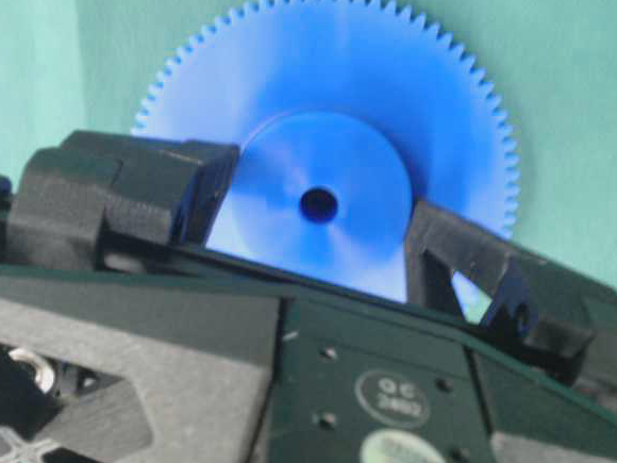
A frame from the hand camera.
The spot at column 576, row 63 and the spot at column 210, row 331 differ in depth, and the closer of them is the spot at column 210, row 331.
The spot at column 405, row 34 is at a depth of 17.7 cm.
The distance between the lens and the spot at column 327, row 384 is 8.8 cm.
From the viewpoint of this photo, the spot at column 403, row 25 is 17.6 cm away.
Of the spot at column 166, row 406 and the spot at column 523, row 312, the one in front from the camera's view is the spot at column 166, row 406.
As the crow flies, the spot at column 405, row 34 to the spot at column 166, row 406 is 12.0 cm.
